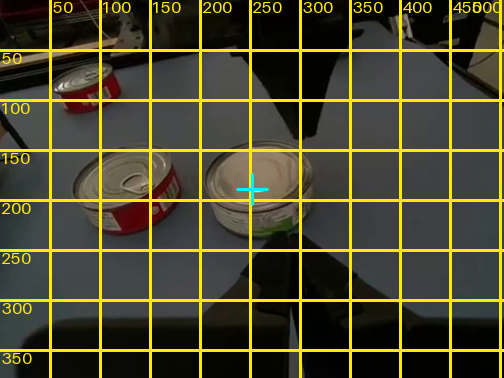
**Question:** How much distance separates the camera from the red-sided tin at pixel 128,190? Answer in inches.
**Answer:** 11.2 inches, roughly.

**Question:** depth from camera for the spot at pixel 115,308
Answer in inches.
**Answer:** The spot at pixel 115,308 sits about 9.4 inches away.

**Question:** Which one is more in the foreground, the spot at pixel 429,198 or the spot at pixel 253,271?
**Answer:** The nearer one is the spot at pixel 253,271.

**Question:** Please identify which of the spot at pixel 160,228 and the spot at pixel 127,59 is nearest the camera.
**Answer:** The spot at pixel 160,228 is nearer the lens.

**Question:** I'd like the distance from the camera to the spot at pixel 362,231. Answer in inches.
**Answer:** The spot at pixel 362,231 sits about 10.0 inches away.

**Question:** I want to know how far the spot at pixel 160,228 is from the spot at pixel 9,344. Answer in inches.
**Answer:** That's roughly 5.0 inches.

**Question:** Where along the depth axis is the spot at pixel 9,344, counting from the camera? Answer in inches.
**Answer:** Close to 9.1 inches.

